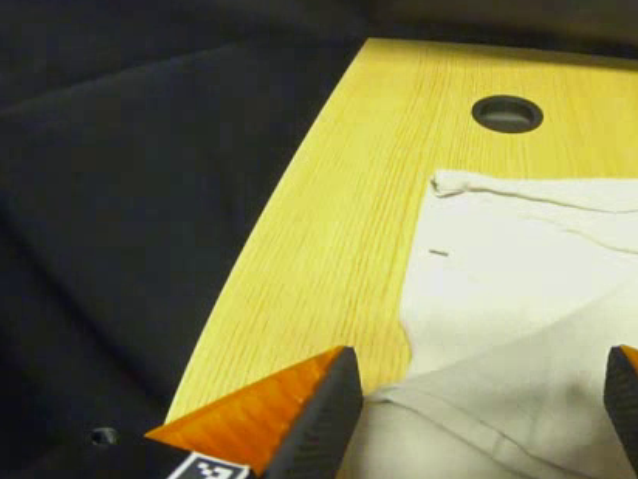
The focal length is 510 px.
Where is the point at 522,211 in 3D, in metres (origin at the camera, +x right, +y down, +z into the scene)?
(0.109, -0.016, 0.251)

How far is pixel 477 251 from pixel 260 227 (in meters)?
0.118

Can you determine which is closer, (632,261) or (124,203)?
(632,261)

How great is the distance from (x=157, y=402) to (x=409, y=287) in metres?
0.562

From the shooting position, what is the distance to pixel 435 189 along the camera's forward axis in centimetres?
27.8

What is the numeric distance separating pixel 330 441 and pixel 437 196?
0.599 feet

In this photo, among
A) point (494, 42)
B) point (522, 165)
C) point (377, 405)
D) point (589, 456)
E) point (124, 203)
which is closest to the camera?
point (589, 456)

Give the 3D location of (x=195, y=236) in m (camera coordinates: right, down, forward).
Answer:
(-0.147, 0.001, 0.580)

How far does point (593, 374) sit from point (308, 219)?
170 mm

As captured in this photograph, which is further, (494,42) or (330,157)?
(494,42)

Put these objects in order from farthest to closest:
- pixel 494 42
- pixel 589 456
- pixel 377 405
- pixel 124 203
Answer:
pixel 124 203, pixel 494 42, pixel 377 405, pixel 589 456

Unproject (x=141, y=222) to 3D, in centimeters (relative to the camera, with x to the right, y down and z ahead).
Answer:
(-20.9, -1.3, 55.8)

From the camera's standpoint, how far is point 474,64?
1.284 ft

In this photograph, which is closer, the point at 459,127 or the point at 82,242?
the point at 459,127

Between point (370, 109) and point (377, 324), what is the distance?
0.206 meters

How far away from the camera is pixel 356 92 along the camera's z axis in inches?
14.83

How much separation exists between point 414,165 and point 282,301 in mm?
132

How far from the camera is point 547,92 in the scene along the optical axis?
13.87 inches

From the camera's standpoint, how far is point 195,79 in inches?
17.49

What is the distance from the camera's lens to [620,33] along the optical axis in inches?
13.37

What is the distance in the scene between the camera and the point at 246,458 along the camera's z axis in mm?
102

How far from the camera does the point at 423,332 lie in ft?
0.678

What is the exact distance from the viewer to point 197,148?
50.1 centimetres
